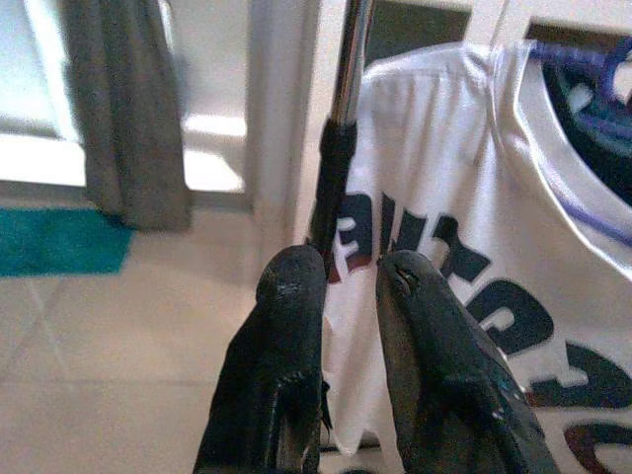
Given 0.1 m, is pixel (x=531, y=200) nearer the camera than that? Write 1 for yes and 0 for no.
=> 0
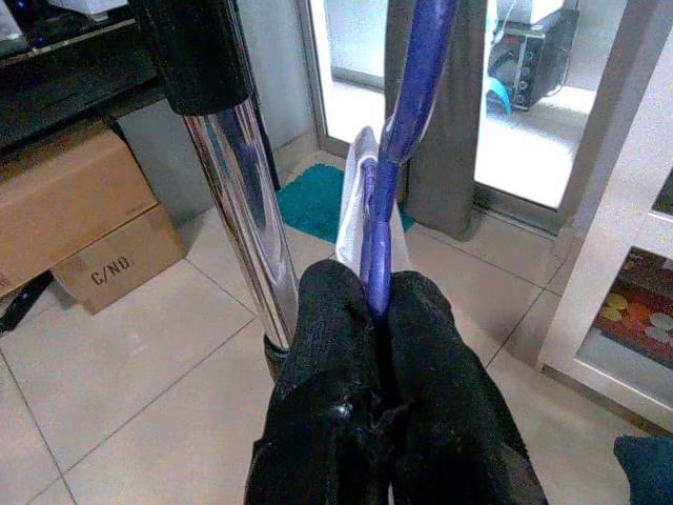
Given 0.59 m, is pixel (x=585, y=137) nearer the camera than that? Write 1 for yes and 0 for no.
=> 0
